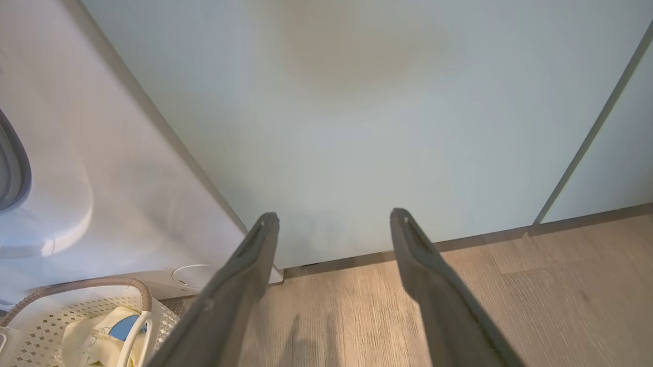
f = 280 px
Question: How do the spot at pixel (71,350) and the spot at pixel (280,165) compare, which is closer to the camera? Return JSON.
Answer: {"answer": "spot at pixel (280,165)"}

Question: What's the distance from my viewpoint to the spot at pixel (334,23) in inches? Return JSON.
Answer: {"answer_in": 7.3}

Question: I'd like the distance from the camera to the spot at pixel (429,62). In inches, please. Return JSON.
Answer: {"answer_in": 8.3}

